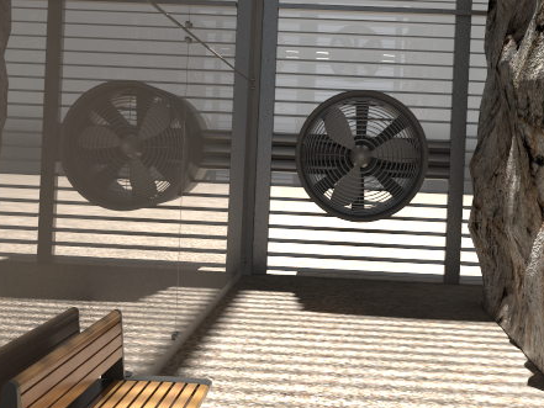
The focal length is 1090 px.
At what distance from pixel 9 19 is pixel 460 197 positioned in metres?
11.0

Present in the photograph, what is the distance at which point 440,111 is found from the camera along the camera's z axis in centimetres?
1453

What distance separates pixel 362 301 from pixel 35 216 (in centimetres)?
824

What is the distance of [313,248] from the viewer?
1473cm

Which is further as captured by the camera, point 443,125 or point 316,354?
point 443,125

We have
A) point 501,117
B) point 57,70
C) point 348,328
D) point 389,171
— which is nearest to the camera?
point 57,70

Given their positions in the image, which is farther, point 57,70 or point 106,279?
point 106,279

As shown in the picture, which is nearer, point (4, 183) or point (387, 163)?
point (4, 183)

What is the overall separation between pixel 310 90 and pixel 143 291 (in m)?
8.01

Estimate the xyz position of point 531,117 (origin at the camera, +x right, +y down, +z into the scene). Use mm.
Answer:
(2082, -694, 8745)

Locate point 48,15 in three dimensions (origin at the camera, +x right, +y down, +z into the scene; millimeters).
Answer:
(-917, -776, 4479)

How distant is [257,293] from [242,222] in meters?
1.44

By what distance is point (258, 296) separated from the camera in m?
12.4

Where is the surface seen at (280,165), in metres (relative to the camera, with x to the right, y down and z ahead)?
(0.12, -0.51, 14.58)

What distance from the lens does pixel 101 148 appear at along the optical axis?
18.4 feet

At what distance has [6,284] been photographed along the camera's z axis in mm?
4118

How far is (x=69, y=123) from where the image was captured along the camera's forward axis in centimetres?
492

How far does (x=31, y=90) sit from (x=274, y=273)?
34.8 ft

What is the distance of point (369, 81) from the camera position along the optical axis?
14577mm

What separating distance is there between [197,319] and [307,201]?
15.4ft

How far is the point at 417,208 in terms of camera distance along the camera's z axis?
1461cm

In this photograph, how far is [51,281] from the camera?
475cm

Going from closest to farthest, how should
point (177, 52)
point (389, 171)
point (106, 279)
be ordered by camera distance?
point (106, 279) → point (177, 52) → point (389, 171)
